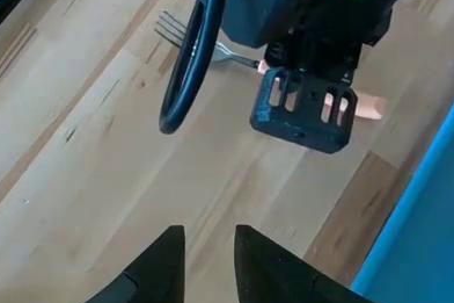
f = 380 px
> What's the left-right and up-down distance between where the gripper is pointing and the fork at column 170, row 28? Report lengths in centimetres.
left by 1.9cm and up by 6.7cm
> Figure out whether the tray at column 427, row 273 lies left or right of the hand.
right
> How far does the hand have to reach forward to get level with the tray at column 427, row 273? Report lengths in centimetres.
16.2cm
